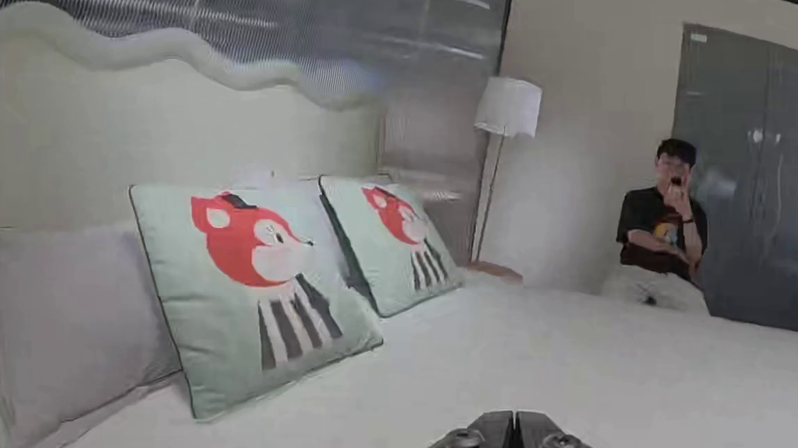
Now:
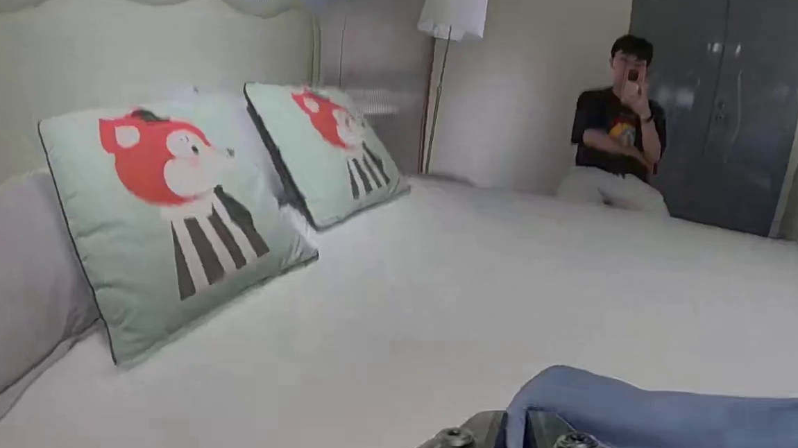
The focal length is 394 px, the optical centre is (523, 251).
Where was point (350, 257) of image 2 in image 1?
[410, 343]
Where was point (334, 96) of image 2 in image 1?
[399, 192]
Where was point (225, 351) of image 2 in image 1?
[300, 421]
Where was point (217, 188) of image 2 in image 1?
[299, 276]
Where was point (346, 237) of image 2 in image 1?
[407, 325]
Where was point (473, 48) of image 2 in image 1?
[526, 147]
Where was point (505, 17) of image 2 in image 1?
[556, 117]
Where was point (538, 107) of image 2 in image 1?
[586, 204]
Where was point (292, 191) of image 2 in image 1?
[359, 279]
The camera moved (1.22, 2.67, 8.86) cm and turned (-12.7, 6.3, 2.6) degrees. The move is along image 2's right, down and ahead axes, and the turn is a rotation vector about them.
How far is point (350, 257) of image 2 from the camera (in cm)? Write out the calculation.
In image 1: (410, 343)
Lens distortion: too large to triangulate
Depth by eye ≈ 70.5 cm
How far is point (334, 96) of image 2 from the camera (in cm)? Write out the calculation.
In image 1: (399, 192)
Lens distortion: too large to triangulate
Depth by eye ≈ 97.4 cm
